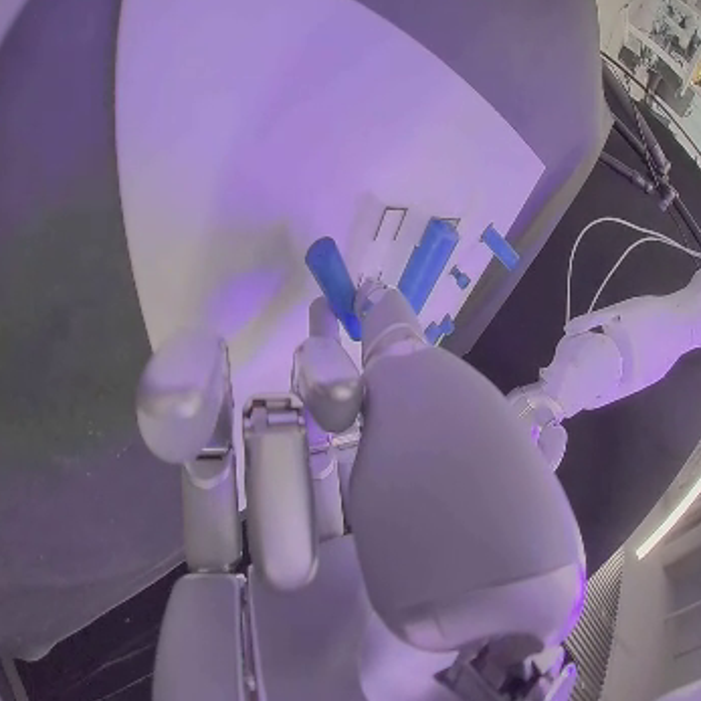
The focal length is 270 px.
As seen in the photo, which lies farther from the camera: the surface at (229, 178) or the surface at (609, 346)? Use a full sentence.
Depth comparison of the surface at (229, 178) and the surface at (609, 346): the farther is the surface at (609, 346).

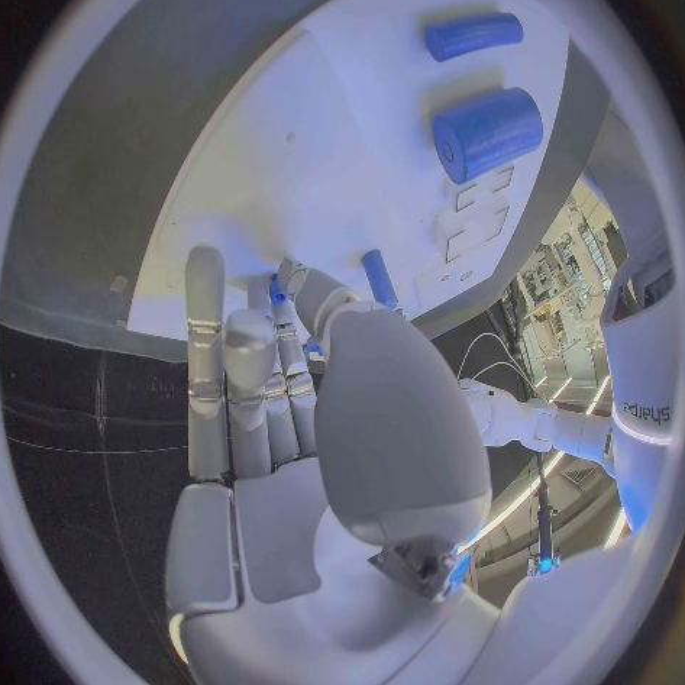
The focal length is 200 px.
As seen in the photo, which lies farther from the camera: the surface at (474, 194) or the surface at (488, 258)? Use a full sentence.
Depth comparison of the surface at (474, 194) and the surface at (488, 258): the farther is the surface at (488, 258).

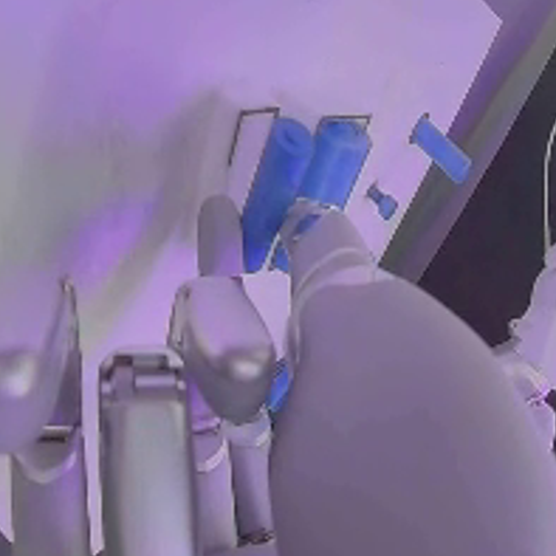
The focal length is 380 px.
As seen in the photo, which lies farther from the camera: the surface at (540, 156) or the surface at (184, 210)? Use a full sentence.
Depth comparison of the surface at (540, 156) and the surface at (184, 210): the farther is the surface at (540, 156).

